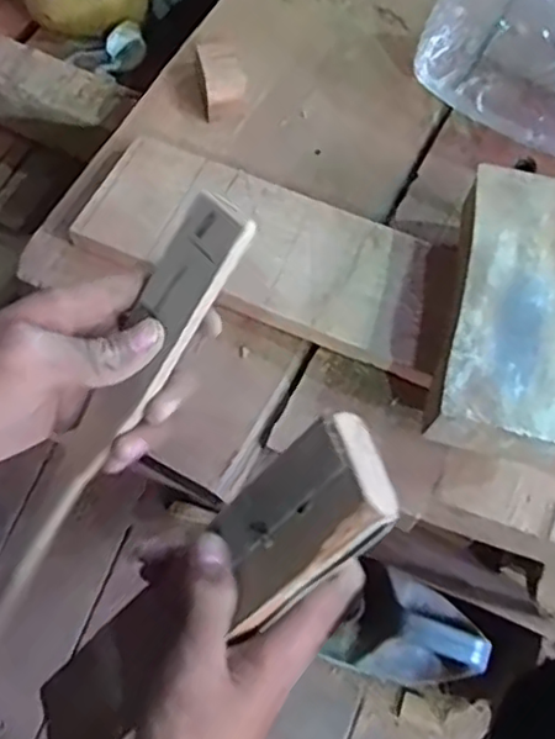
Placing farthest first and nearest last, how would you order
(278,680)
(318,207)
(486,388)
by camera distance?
(318,207)
(486,388)
(278,680)

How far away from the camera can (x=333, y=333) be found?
0.434 meters

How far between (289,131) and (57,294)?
0.266 m

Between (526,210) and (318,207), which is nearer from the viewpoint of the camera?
(526,210)

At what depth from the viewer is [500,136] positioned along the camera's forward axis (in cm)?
51.9

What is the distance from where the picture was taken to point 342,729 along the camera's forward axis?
0.981m

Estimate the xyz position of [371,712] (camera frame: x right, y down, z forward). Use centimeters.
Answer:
(12.3, 44.7, 99.0)

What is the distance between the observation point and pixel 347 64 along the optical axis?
54.1 cm

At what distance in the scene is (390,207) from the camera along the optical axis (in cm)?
49.4

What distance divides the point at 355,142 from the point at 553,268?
17.5 cm

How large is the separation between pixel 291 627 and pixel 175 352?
123 millimetres

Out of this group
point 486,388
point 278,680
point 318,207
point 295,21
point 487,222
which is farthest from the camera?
point 295,21

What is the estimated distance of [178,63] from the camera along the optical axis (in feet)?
1.731

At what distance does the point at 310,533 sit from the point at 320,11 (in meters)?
0.426

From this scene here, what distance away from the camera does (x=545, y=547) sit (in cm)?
41.4

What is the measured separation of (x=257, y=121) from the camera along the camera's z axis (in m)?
0.517

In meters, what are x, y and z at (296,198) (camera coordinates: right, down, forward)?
(0.012, -0.108, 0.472)

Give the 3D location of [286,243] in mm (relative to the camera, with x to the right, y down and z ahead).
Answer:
(6, -77, 455)

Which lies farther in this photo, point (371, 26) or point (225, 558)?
point (371, 26)

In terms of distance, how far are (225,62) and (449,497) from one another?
1.059 ft

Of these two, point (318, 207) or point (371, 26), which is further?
point (371, 26)

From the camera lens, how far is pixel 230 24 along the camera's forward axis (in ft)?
1.786

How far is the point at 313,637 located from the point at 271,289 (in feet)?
0.663
